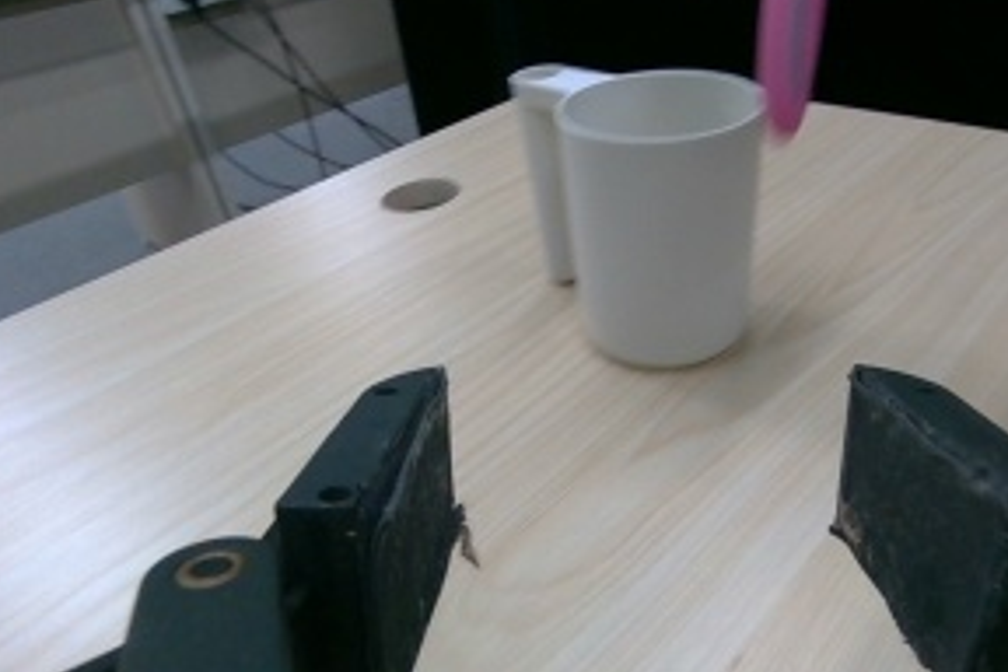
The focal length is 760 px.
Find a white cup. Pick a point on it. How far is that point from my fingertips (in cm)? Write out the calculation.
Where the fingertips would meet: at (652, 418), depth ~ 11.4 cm
White cup: at (684, 232), depth ~ 26.3 cm
Forward = object depth - fingertip depth = 26.3 - 11.4 = 14.9 cm
Right of the fingertips ~ 2.4 cm
Down from the fingertips ~ -5.4 cm
Straight-line distance = sqrt(forward**2 + right**2 + down**2) = sqrt(14.9**2 + 2.4**2 + (-5.4)**2) = 16.0 cm
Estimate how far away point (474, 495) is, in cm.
25.8
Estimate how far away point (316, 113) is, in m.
1.570
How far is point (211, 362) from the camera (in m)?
0.338
